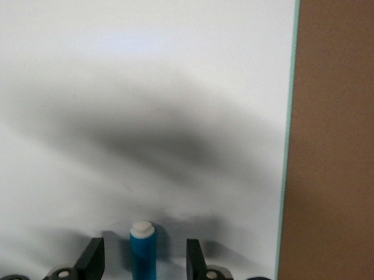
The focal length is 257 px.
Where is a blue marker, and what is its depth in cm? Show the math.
Pixel: (144, 271)
Opposite edges: (131, 269), (155, 269)
Size in pixels = 155 - 131 = 24 px
Actual size ≈ 1.5 cm
Distance = focal length · actual size / size in pixels = 257 · 1.5 / 24 = 16.1 cm
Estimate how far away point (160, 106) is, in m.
0.151
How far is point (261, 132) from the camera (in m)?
0.153
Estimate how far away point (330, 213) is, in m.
0.164
